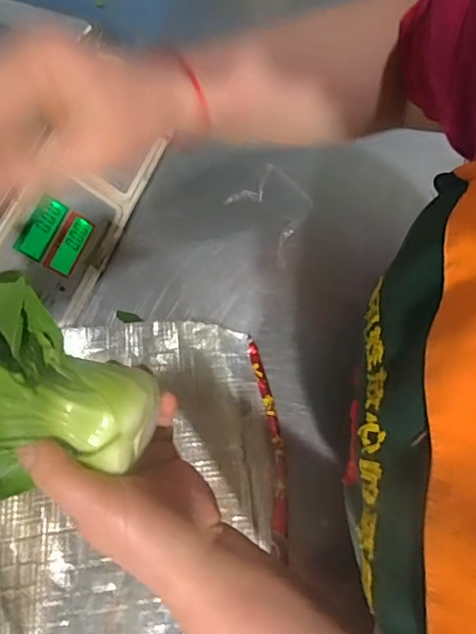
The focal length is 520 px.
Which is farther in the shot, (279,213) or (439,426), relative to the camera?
(279,213)

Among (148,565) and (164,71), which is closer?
(164,71)

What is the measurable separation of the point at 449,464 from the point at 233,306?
0.288 m

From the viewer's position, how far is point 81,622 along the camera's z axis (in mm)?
430

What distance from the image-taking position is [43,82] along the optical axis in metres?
0.192

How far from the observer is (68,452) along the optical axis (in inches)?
11.19

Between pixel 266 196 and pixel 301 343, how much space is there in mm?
153

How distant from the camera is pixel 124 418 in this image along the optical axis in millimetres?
287

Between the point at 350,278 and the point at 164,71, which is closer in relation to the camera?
the point at 164,71

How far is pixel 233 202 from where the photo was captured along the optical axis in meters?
0.527

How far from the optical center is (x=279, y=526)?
43.9 cm

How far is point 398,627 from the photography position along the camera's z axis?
250 mm

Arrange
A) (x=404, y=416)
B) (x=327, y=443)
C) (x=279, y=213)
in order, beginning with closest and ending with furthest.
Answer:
(x=404, y=416), (x=327, y=443), (x=279, y=213)

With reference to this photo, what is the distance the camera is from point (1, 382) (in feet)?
0.892

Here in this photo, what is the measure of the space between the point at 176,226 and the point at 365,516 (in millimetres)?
333

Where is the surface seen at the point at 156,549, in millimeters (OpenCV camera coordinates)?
(-42, 115, 283)

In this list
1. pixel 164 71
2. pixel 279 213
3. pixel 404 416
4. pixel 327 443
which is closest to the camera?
pixel 164 71

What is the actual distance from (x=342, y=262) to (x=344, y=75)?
232 millimetres

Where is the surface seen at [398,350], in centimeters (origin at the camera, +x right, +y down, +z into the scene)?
(8.1, 1.5, 27.5)

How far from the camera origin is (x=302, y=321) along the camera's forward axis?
0.496 meters

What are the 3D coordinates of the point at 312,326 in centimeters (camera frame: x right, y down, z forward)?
(6.8, 0.5, 49.4)

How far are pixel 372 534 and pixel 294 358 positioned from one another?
0.225m

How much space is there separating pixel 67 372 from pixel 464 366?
0.653 feet
